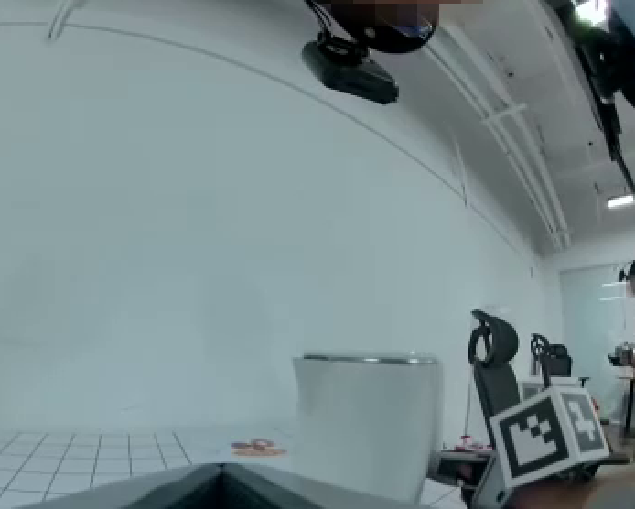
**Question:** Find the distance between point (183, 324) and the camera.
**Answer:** about 64 centimetres

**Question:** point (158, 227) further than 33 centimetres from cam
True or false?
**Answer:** true

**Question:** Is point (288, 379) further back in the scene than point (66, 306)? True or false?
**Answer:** true

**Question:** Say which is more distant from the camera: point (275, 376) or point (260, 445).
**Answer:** point (275, 376)

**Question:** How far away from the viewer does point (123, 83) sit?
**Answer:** about 73 centimetres

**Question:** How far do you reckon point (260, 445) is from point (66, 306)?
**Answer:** about 59 centimetres

